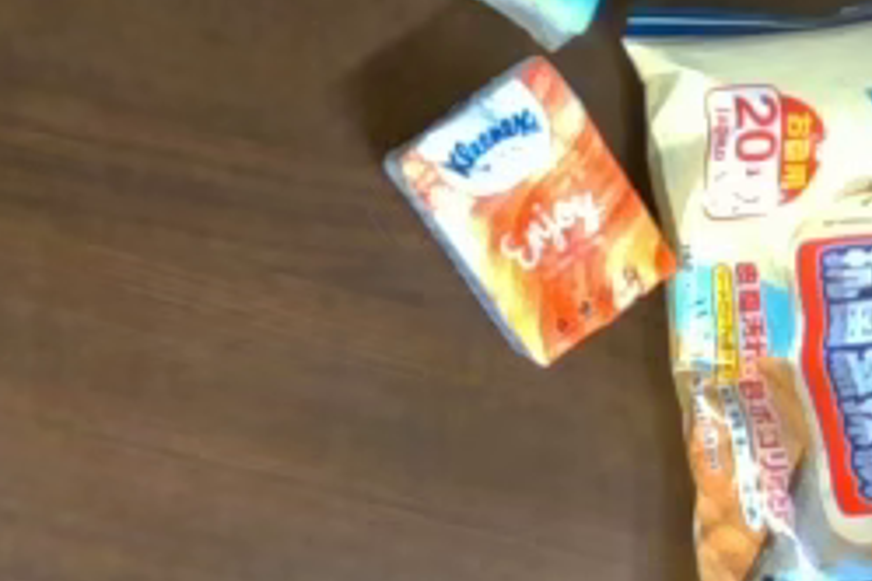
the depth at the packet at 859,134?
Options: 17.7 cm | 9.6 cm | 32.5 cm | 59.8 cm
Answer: 32.5 cm
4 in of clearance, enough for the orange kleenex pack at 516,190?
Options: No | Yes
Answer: Yes
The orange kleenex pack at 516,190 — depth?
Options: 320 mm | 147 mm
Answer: 320 mm
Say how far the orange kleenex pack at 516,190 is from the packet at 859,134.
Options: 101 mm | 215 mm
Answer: 101 mm
